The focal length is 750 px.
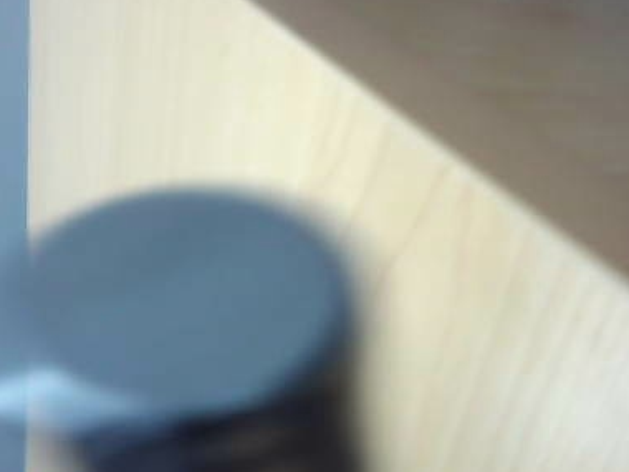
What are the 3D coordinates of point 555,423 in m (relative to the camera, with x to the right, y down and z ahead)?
(0.040, 0.031, 0.120)

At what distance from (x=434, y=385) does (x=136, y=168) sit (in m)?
0.197

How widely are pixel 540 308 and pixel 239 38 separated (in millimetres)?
129

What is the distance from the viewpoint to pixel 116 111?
1.080 ft

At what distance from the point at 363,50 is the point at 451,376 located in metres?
0.088

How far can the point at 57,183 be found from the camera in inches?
17.55

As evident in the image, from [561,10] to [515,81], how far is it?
0.549 ft

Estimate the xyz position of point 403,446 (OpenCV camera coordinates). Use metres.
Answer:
(0.019, 0.045, 0.159)

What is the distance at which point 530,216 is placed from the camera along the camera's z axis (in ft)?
0.400

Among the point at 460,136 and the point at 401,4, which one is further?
the point at 401,4

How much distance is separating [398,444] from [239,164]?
3.88 inches

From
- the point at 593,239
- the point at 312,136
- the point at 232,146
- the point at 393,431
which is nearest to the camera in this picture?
the point at 593,239

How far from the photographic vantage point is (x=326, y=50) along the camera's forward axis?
0.182 meters

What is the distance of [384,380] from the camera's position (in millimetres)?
164

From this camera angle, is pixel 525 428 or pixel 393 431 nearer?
pixel 525 428

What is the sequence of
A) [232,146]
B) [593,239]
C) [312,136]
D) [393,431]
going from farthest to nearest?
[232,146] > [312,136] > [393,431] > [593,239]

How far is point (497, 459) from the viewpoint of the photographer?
5.22 inches

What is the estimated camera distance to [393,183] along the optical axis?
15.5 cm

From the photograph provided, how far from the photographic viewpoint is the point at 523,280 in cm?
12.4

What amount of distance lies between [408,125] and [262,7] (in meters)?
0.074

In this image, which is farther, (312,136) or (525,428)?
(312,136)

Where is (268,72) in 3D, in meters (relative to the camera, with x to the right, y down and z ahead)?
(-0.011, -0.042, 0.201)

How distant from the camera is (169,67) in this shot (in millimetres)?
267
